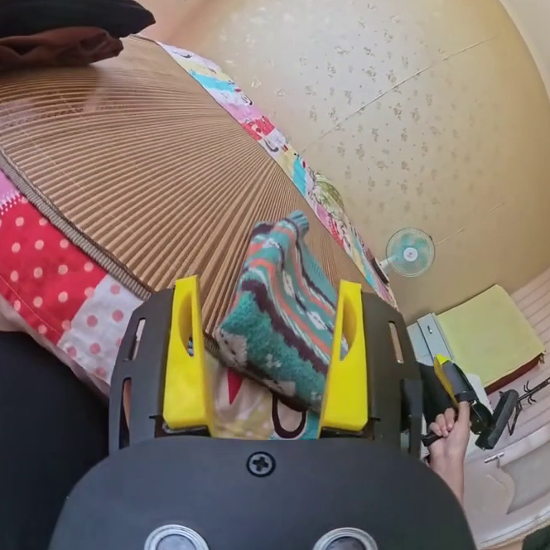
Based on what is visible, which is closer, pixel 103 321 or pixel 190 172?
pixel 103 321

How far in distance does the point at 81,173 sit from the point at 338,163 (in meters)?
1.837

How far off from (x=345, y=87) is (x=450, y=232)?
157.2 cm

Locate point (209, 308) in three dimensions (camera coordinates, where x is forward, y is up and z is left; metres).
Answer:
(0.267, -0.039, 0.077)

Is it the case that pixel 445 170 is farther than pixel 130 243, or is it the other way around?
pixel 445 170

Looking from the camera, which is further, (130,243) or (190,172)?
(190,172)

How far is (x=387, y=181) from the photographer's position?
67.93 inches

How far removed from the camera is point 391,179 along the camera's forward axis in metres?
1.707

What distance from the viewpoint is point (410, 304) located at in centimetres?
237.6

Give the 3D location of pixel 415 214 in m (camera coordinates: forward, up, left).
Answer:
(1.837, 0.540, -1.247)

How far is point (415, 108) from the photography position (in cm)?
133.6

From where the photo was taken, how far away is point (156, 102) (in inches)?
16.49

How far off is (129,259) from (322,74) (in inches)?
74.42

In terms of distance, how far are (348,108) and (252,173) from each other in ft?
4.522

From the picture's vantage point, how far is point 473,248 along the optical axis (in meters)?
1.880

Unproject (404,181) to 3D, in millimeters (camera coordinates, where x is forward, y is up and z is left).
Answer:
(1696, 779, -1076)

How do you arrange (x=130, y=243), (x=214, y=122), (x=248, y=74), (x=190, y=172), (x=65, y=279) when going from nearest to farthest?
1. (x=65, y=279)
2. (x=130, y=243)
3. (x=190, y=172)
4. (x=214, y=122)
5. (x=248, y=74)

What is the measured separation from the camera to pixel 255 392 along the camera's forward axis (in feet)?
0.890

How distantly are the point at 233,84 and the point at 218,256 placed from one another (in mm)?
1726

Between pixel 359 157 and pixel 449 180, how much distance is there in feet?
2.757

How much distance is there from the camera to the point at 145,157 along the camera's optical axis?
1.001 feet

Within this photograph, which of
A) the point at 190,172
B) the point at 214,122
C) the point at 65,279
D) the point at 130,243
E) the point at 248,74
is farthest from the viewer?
the point at 248,74

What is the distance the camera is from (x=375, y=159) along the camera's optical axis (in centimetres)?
163.8
